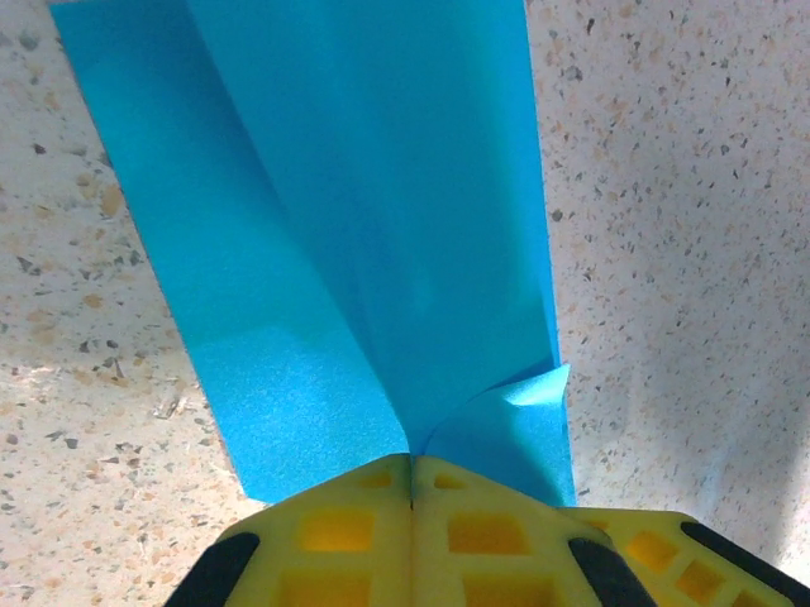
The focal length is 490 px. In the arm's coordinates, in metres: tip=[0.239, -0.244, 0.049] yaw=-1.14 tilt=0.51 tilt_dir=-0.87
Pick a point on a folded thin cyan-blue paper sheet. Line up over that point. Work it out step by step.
Folded thin cyan-blue paper sheet: at (381, 215)
Where the gripper would land: (348, 402)
Error right in the image ≈ 0.010 m
Error up in the image ≈ 0.045 m
Image right, in the arm's axes = (cos(yaw), sin(yaw)) = (cos(-1.14), sin(-1.14)) = (0.418, -0.909)
Image up, in the arm's axes = (-sin(yaw), cos(yaw)) = (0.909, 0.418)
Move = error right × image right + error up × image up = 0.010 × (0.418, -0.909) + 0.045 × (0.909, 0.418) = (0.045, 0.010) m
New position = tip + move = (0.239, -0.244) + (0.045, 0.010) = (0.284, -0.234) m
Distance to move = √(0.045² + 0.010²) = 0.046 m
Lined up before the move (within 0.02 m)? 0.046 ≥ 0.02, so no
